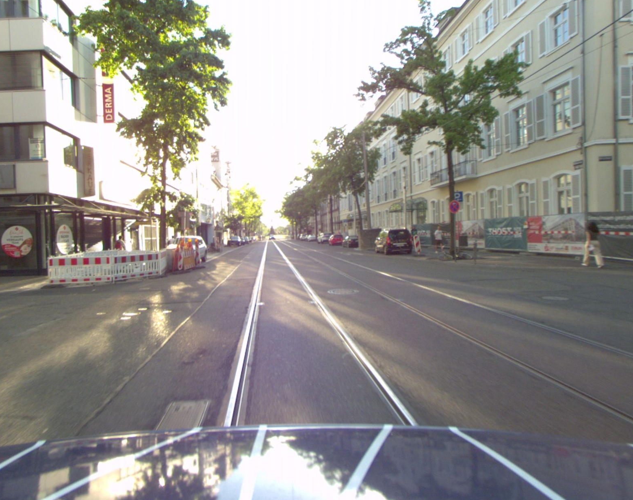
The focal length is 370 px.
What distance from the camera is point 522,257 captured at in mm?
20306

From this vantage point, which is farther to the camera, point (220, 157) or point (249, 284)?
point (220, 157)

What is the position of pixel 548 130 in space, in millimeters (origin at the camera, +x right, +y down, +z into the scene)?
(10826, -5771, 19436)

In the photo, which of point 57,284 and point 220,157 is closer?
point 57,284

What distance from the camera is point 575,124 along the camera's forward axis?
17.9m

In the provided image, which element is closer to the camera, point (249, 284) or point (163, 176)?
point (249, 284)

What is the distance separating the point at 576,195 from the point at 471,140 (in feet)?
19.0

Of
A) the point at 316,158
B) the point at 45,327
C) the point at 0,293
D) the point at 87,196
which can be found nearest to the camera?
the point at 45,327

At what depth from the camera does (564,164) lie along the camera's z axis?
738 inches

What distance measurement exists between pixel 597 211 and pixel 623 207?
3.02 ft

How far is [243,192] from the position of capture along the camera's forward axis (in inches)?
2764

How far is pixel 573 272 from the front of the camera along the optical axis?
14657 millimetres

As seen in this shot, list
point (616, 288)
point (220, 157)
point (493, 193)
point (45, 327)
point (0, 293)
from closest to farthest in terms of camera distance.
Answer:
point (45, 327) < point (616, 288) < point (0, 293) < point (493, 193) < point (220, 157)

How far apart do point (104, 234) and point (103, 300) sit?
12781 mm

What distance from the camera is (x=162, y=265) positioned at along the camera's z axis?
14996 mm

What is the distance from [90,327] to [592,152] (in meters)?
19.8

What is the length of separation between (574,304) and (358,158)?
31.9 meters

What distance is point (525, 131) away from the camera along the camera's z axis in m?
21.4

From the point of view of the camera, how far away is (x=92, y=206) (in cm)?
1857

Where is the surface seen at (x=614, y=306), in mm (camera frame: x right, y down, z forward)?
(5882, 1121, 8499)

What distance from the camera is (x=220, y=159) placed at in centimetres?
7325

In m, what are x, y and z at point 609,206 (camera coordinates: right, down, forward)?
(11.78, -1.83, 17.15)

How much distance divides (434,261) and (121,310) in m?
16.0
